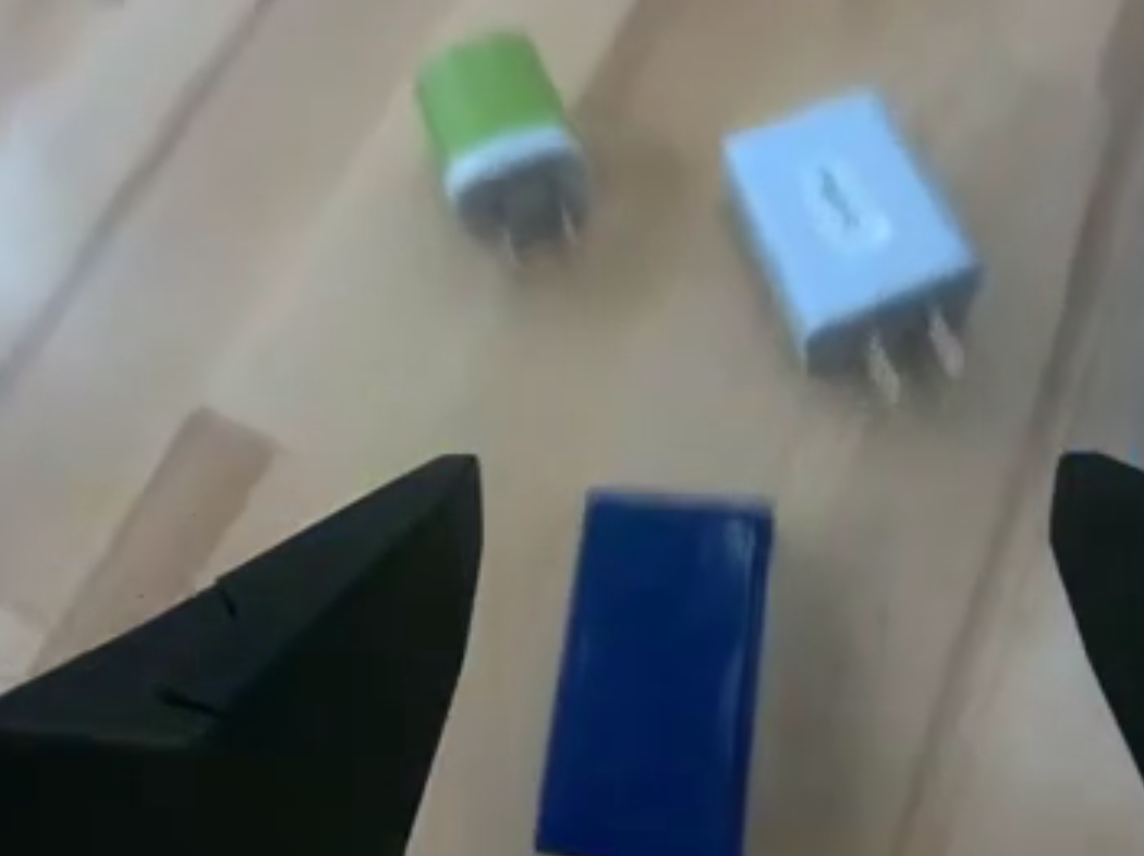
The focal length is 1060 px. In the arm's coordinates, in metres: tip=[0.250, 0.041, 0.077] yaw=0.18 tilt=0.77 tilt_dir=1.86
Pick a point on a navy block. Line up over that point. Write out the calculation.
Navy block: pixel (658, 677)
Going straight down, the gripper lands at: (791, 614)
Gap right in the picture ≈ -0.023 m
Gap up in the picture ≈ -0.012 m
Picture right, in the arm's axes = (cos(yaw), sin(yaw)) = (cos(0.18), sin(0.18)) = (0.984, 0.179)
Picture up, in the arm's axes = (-sin(yaw), cos(yaw)) = (-0.179, 0.984)
Move = gap right * picture right + gap up * picture up = -0.023 * (0.984, 0.179) + (-0.012) * (-0.179, 0.984) = (-0.020, -0.016) m
Target = tip + move = (0.250, 0.041) + (-0.020, -0.016) = (0.230, 0.025) m
Distance to move = sqrt((-0.020)^2 + (-0.016)^2) = 0.026 m
Lined up before the move (within 0.02 m)? 0.026 >= 0.02, so no
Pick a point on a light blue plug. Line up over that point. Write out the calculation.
Light blue plug: pixel (854, 236)
Going straight down, the gripper lands at: (791, 614)
Gap right in the picture ≈ 0.016 m
Gap up in the picture ≈ 0.064 m
Picture right, in the arm's axes = (cos(yaw), sin(yaw)) = (cos(0.18), sin(0.18)) = (0.984, 0.179)
Picture up, in the arm's axes = (-sin(yaw), cos(yaw)) = (-0.179, 0.984)
Move = gap right * picture right + gap up * picture up = 0.016 * (0.984, 0.179) + 0.064 * (-0.179, 0.984) = (0.004, 0.066) m
Target = tip + move = (0.250, 0.041) + (0.004, 0.066) = (0.254, 0.107) m
Distance to move = sqrt(0.004^2 + 0.066^2) = 0.066 m
Lined up before the move (within 0.02 m)? 0.066 >= 0.02, so no
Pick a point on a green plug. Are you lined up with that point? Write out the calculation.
Green plug: pixel (495, 125)
Going straight down, the gripper lands at: (791, 614)
Gap right in the picture ≈ -0.054 m
Gap up in the picture ≈ 0.091 m
Picture right, in the arm's axes = (cos(yaw), sin(yaw)) = (cos(0.18), sin(0.18)) = (0.984, 0.179)
Picture up, in the arm's axes = (-sin(yaw), cos(yaw)) = (-0.179, 0.984)
Move = gap right * picture right + gap up * picture up = -0.054 * (0.984, 0.179) + 0.091 * (-0.179, 0.984) = (-0.069, 0.080) m
Target = tip + move = (0.250, 0.041) + (-0.069, 0.080) = (0.181, 0.121) m
Distance to move = sqrt((-0.069)^2 + 0.080^2) = 0.106 m
Lined up (within 0.02 m)? 0.106 >= 0.02, so no
